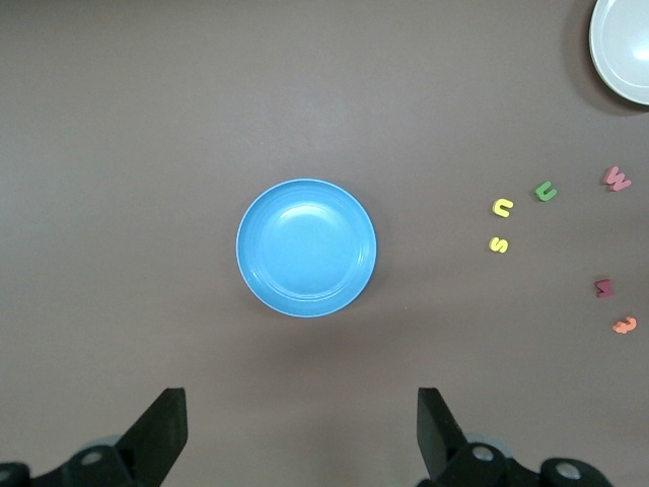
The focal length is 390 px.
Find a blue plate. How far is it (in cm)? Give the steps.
Location: (305, 237)
Endpoints: (236, 248), (375, 248)
Size in the image = 375 - 236 = 139 px
Actual size ≈ 19.6 cm
Depth = focal length × actual size / size in the image = 390 × 19.6 / 139 = 55.0 cm
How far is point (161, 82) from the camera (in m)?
0.547
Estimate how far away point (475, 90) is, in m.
0.545
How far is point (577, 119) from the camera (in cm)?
54.9
